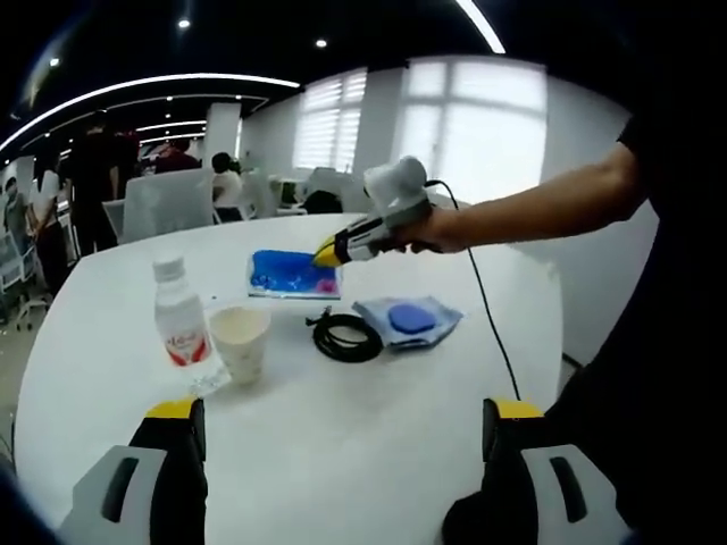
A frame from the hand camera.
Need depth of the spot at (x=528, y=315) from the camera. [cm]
50.9 centimetres.

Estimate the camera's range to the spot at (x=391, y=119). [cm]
254.1 centimetres.

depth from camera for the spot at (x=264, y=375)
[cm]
29.8 centimetres.

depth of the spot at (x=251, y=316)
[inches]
11.1 inches.

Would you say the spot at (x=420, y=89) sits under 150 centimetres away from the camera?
No.

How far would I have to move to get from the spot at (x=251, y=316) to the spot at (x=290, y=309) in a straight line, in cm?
15.1 centimetres.

